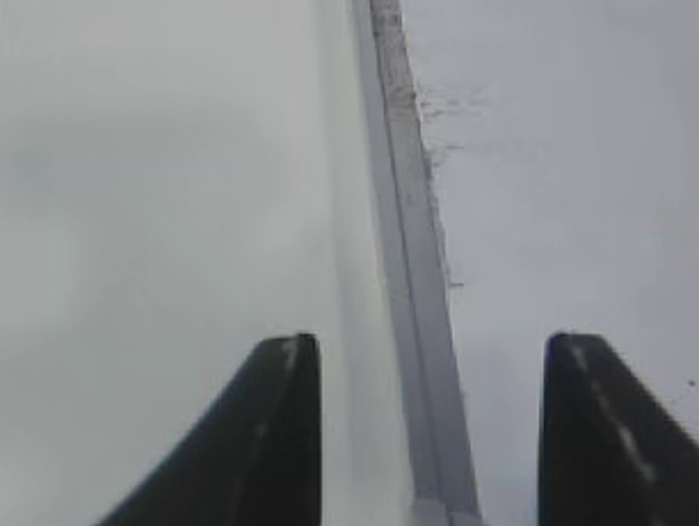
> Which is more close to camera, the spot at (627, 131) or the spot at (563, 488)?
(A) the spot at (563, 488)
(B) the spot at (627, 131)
A
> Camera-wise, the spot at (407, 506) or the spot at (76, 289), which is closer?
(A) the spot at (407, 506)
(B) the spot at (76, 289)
A
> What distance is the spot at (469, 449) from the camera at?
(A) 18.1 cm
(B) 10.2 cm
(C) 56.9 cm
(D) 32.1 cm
D
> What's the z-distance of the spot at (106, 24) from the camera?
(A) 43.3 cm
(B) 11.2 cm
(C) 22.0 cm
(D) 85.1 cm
A
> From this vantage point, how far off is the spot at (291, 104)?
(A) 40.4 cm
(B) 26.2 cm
A
